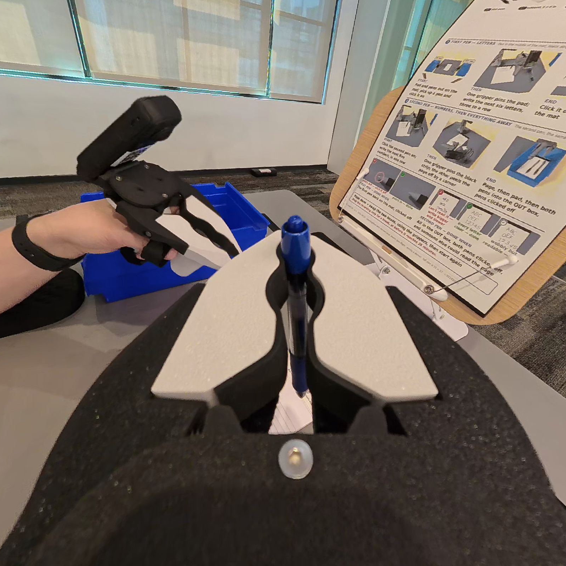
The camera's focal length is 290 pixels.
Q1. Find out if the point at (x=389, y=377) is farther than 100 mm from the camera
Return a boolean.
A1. false

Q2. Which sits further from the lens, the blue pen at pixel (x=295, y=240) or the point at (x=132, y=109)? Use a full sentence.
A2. Between the point at (x=132, y=109) and the blue pen at pixel (x=295, y=240), the greater distance from the camera belongs to the point at (x=132, y=109).

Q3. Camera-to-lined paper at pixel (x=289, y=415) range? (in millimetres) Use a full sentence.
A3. The lined paper at pixel (x=289, y=415) is at a depth of 355 mm.

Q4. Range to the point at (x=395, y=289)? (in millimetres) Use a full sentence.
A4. In camera coordinates, the point at (x=395, y=289) has a depth of 91 mm.

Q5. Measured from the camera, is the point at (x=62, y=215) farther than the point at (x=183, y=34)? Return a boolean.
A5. false

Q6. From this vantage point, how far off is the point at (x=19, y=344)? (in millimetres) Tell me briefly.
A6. The scene depth at the point at (x=19, y=344) is 399 mm.

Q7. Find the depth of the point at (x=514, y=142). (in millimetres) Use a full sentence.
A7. The estimated depth of the point at (x=514, y=142) from the camera is 291 mm.

